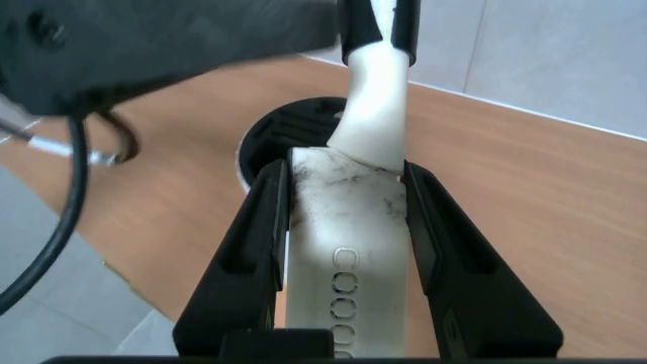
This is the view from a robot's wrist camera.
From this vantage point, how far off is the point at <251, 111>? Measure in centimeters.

around 72.8 centimeters

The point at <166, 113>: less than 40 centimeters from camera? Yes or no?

no

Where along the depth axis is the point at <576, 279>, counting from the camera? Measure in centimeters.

around 39.8 centimeters

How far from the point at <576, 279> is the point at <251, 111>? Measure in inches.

around 24.9 inches

